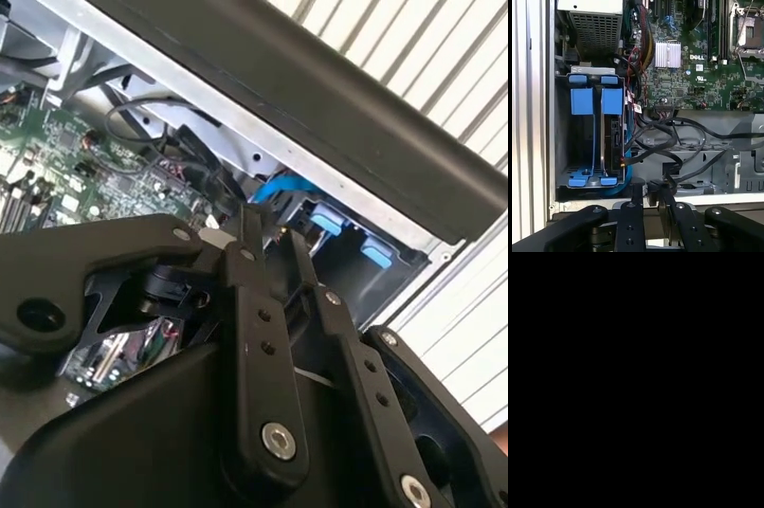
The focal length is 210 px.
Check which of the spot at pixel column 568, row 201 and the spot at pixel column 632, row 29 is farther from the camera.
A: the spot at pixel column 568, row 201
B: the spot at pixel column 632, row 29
B
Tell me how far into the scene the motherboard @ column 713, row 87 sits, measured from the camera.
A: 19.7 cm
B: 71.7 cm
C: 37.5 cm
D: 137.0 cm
C
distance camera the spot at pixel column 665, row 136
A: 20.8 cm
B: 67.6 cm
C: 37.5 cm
C
